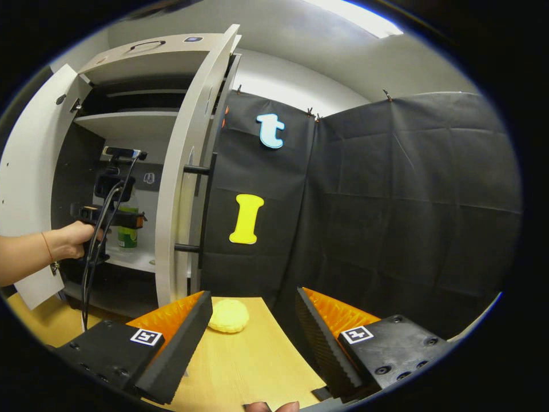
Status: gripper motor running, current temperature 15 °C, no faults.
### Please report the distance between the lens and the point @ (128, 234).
41.0 centimetres from the camera.

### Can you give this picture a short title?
Gripper beside an open cabinet

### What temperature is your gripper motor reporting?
My gripper motor is reporting 15 °C.

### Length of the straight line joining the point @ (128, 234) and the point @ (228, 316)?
roughly 48.3 centimetres

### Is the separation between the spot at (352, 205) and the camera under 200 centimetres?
Yes.

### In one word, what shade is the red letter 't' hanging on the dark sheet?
Blue

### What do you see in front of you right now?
Between your gripper's jaws is a wooden surface with a rounded object on it, while a person's hand holds a black device by an open cabinet and dark sheets with letter shapes hang behind.

